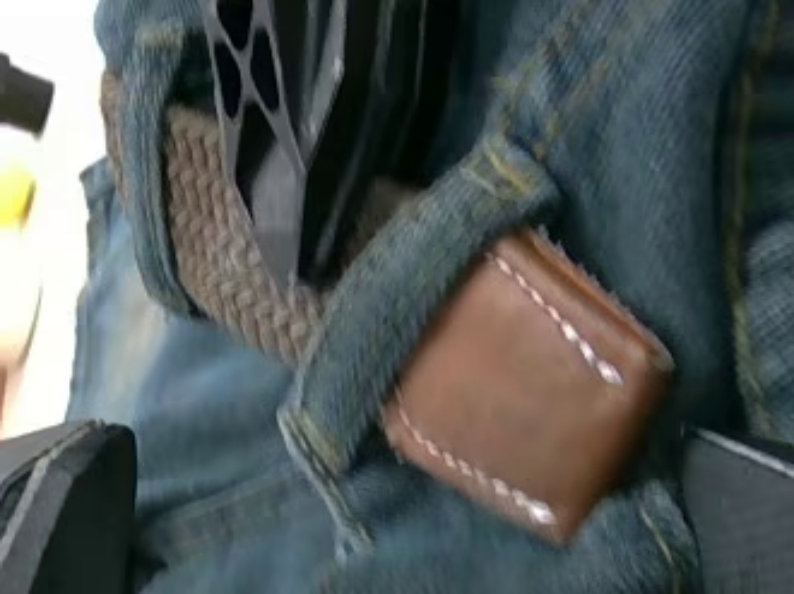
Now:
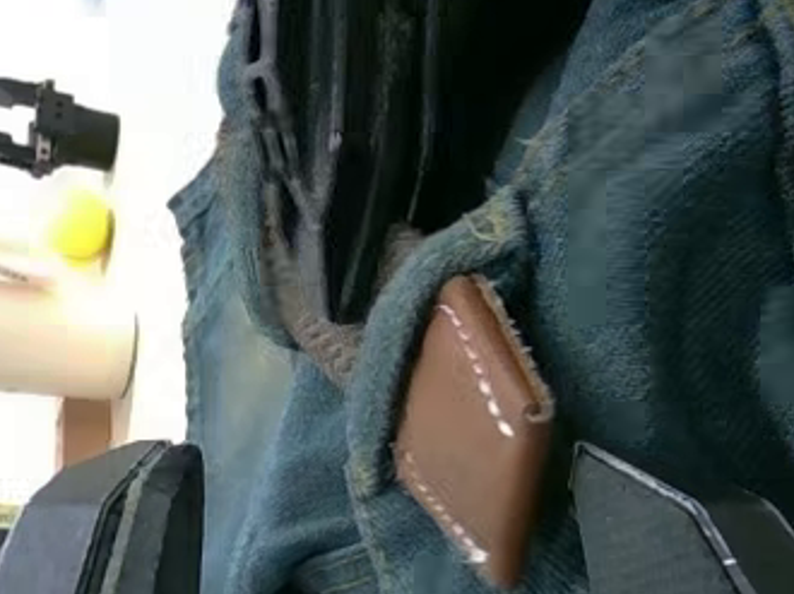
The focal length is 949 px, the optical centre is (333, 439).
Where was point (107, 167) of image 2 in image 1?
[35, 131]
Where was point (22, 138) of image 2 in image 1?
out of view
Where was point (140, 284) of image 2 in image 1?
[49, 253]
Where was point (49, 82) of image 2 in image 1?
out of view
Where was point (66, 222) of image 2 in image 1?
out of view
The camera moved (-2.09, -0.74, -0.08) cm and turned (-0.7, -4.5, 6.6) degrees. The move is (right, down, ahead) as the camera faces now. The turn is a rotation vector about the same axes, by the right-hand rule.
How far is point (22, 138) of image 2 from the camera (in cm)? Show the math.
Match in image 1: out of view, so can't triangulate
Depth by eye ≈ 81.8 cm
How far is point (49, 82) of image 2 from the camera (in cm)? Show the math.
Match in image 1: out of view, so can't triangulate
Depth by eye ≈ 77.2 cm
